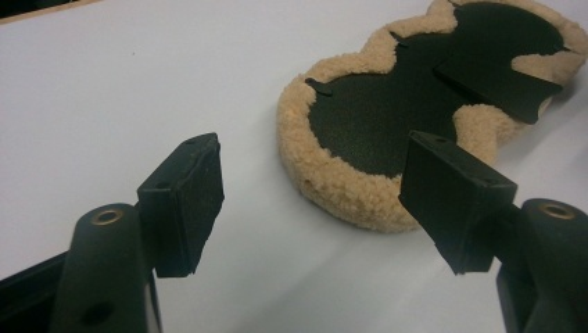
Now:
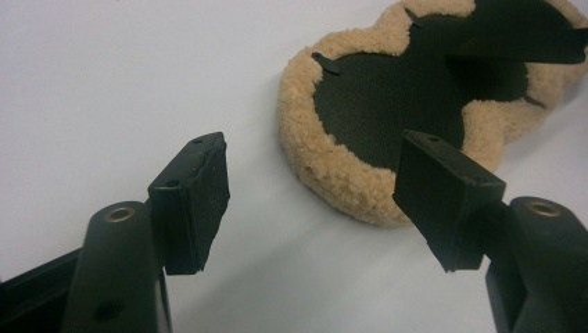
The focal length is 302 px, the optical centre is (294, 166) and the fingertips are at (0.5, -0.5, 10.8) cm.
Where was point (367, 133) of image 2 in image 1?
[361, 145]
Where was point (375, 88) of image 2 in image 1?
[366, 103]
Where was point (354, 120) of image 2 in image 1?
[347, 134]
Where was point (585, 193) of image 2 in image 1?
out of view
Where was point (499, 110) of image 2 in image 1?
[489, 112]
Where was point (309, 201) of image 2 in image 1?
[312, 213]
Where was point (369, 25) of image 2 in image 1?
[357, 49]
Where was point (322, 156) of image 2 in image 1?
[319, 168]
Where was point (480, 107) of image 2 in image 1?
[470, 111]
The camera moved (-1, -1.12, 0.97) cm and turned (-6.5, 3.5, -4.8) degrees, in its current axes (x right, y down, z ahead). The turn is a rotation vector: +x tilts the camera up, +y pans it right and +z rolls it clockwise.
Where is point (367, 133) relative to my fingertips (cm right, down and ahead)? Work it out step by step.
Same point in image 1: (361, 145)
Lens distortion: small
Without the rotation = (361, 145) rotated by (6.5, -3.5, 4.8) degrees = (346, 116)
Parallax in x = 346 - 367 = -21 px
Pixels from centre = 346 - 294 = 52 px
Depth = (focal length * move right - pixels from centre * move ahead) / parallax = (302 * (-1) - 52 * 0.97) / (-21) = (-302 - 50.44) / (-21) = -352.44 / (-21) = 16.8 cm
Right of the camera = (x - centre x) * depth / focal length = (367 - 294) * 16.8 / 302 = 4.1 cm
Down from the camera = (y - centre y) * depth / focal length = (133 - 166) * 16.8 / 302 = -1.8 cm
Offset = (right, down, depth) - fingertips = (4.1, -1.8, 16.8) - (0.5, -0.5, 10.8) = (3.6, -1.3, 6.0) cm
Between the fingers? no
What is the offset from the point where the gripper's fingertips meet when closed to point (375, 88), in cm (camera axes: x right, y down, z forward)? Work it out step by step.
Same point in image 1: (366, 103)
Lens distortion: small
Without the rotation = (366, 103) rotated by (6.5, -3.5, 4.8) degrees = (355, 73)
Parallax in x = 355 - 375 = -20 px
Pixels from centre = 355 - 294 = 61 px
Depth = (focal length * move right - pixels from centre * move ahead) / parallax = (302 * (-1) - 61 * 0.97) / (-20) = (-302 - 59.17) / (-20) = -361.17 / (-20) = 18.1 cm
Right of the camera = (x - centre x) * depth / focal length = (375 - 294) * 18.1 / 302 = 4.9 cm
Down from the camera = (y - centre y) * depth / focal length = (88 - 166) * 18.1 / 302 = -4.7 cm
Offset = (right, down, depth) - fingertips = (4.9, -4.7, 18.1) - (0.5, -0.5, 10.8) = (4.4, -4.2, 7.3) cm
Between the fingers? no
